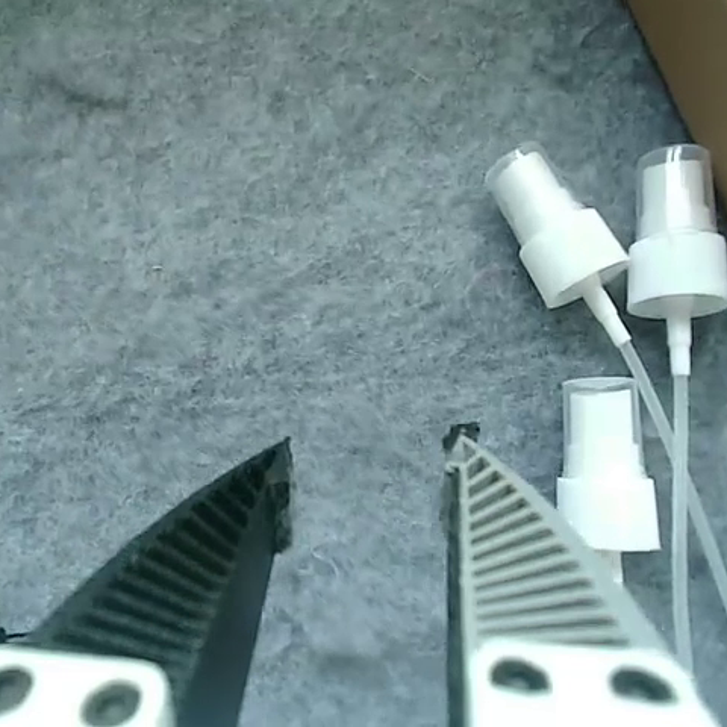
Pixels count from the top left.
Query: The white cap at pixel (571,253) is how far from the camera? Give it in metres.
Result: ~0.17 metres
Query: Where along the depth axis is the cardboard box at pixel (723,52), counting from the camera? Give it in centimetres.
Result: ~16 centimetres
